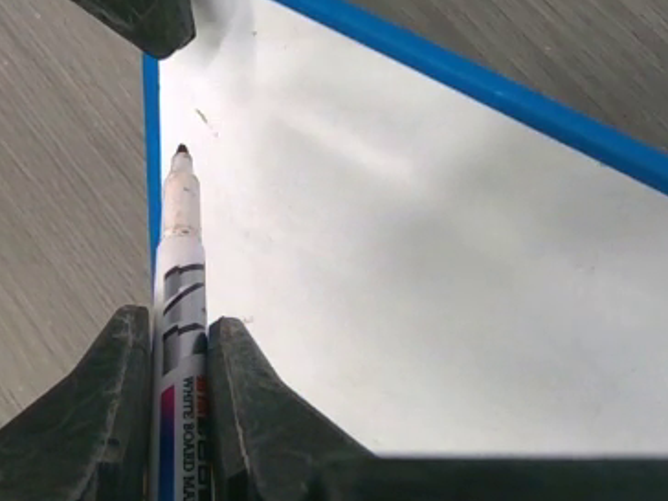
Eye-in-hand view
Q: Tell me the distance between the camera and point 393,98. Give it in inches.
A: Approx. 7.4 inches.
Q: Work out how far point 665,70 is from the camera's viewpoint. Give it in inches.
A: Approx. 13.4 inches.
Q: Identify whichever of point 246,439 and the whiteboard marker at 180,256 lies farther from the camera.
A: The whiteboard marker at 180,256.
Q: Need to know the nearer one: point 167,474 or point 37,54.
A: Point 167,474.
Q: Point 263,131: more than 20 inches from the lens or not? Answer yes or no.
A: No.
